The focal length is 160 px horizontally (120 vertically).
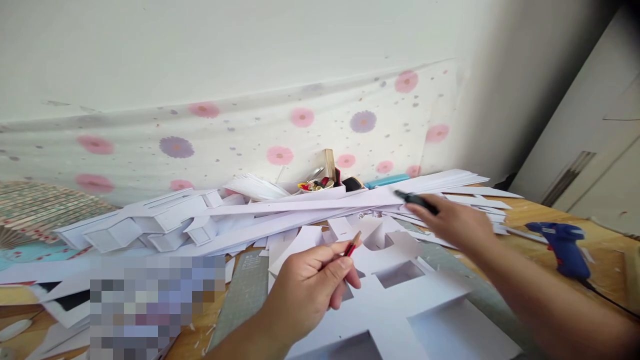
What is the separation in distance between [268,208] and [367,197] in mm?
312

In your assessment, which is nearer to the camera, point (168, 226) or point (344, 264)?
point (344, 264)

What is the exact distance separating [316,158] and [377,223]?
358mm

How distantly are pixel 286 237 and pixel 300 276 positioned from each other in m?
0.289

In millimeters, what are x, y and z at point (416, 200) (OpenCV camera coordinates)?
(155, 48, 250)

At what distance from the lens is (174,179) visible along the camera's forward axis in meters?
0.558

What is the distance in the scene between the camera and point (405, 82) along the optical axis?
48.6 centimetres

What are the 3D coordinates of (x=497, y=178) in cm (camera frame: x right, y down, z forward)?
(88.6, 0.2, 78.2)

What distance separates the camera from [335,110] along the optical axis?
0.505 metres

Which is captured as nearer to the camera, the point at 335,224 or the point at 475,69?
the point at 335,224

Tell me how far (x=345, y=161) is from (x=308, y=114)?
25.4 centimetres

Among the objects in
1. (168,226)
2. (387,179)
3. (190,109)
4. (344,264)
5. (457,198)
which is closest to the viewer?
(344,264)

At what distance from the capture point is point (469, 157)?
2.245ft

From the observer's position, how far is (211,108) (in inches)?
17.19

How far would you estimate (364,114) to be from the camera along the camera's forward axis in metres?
0.524

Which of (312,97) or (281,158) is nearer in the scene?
(312,97)

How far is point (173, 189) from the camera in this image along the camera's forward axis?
0.566 m

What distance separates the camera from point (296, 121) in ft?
1.648

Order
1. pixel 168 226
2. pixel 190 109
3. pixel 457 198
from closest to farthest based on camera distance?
pixel 168 226
pixel 190 109
pixel 457 198

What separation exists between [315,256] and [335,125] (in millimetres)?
504

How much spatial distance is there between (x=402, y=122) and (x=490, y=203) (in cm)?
42.8

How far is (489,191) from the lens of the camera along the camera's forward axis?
50.7 cm

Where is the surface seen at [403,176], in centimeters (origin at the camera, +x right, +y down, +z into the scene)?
(34.3, -1.1, 63.9)
